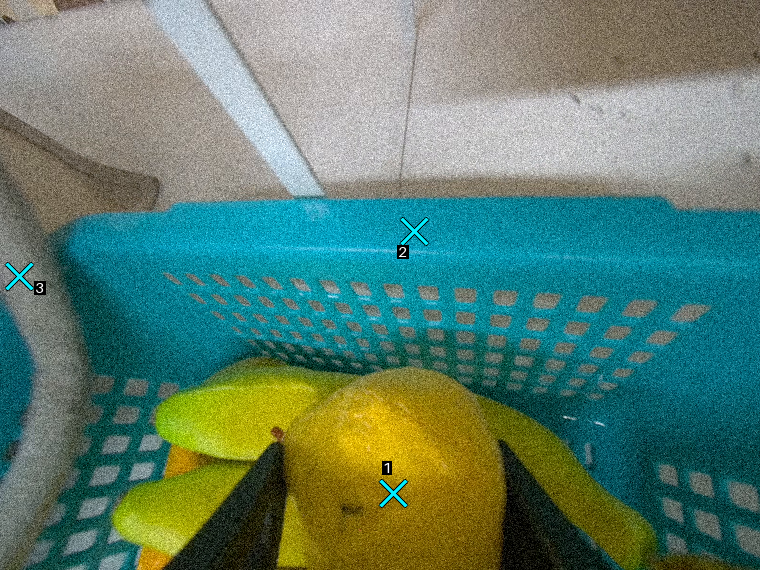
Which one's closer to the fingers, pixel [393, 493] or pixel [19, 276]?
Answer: pixel [393, 493]
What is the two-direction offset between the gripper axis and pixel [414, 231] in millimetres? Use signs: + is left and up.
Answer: (-8, 60)
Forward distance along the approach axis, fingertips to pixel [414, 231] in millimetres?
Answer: 16
